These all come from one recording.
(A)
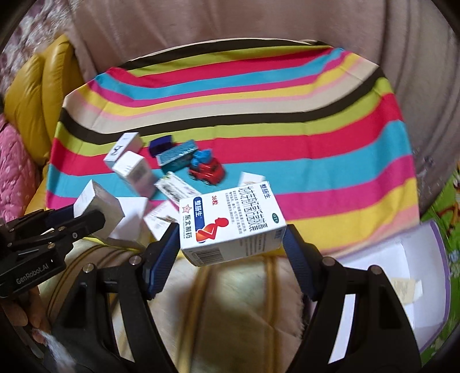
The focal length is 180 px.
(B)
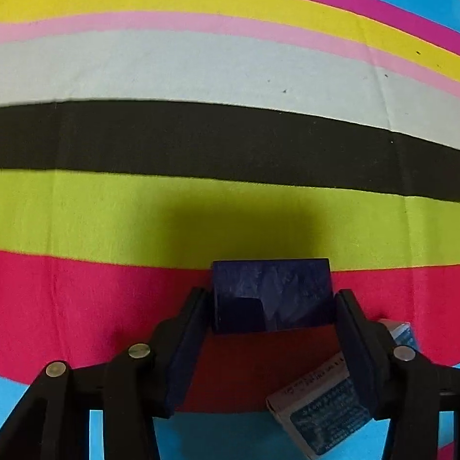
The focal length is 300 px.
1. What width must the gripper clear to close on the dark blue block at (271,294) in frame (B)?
27 millimetres.
